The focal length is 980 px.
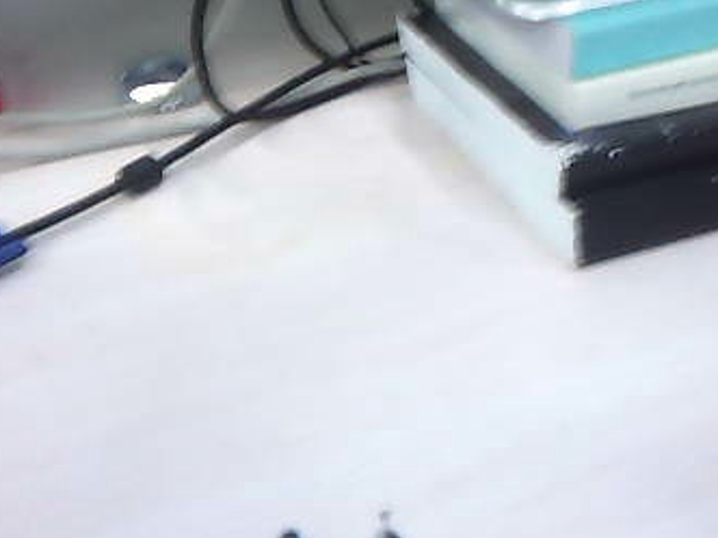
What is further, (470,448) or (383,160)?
(383,160)

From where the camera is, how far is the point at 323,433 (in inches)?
13.75

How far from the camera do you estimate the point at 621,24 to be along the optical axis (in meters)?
0.410

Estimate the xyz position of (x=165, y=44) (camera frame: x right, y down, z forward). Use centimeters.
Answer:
(-11.0, -12.8, 55.8)

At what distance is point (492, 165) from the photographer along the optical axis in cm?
46.8

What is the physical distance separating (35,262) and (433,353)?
193mm

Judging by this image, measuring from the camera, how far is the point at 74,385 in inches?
15.12

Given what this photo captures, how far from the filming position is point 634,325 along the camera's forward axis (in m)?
0.381

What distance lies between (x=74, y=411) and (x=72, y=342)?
0.141 ft

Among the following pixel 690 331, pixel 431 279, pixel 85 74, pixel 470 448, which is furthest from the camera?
pixel 85 74

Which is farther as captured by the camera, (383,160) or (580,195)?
(383,160)

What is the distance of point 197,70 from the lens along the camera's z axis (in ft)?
1.707

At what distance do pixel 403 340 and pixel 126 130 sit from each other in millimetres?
243

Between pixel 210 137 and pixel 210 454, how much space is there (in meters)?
0.229

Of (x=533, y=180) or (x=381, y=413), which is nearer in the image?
(x=381, y=413)

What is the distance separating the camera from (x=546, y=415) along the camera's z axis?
0.346 m

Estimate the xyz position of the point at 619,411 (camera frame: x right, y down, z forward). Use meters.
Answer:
(0.091, 0.050, 0.344)

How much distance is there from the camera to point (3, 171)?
529 millimetres

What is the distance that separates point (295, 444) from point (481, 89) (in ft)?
0.646

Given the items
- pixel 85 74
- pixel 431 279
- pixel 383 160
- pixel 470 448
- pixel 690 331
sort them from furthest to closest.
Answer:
pixel 85 74, pixel 383 160, pixel 431 279, pixel 690 331, pixel 470 448

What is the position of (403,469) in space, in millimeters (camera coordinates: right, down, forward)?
(15, 66, 332)

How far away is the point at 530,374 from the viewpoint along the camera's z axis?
363mm

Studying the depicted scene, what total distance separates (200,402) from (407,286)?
10.0 cm
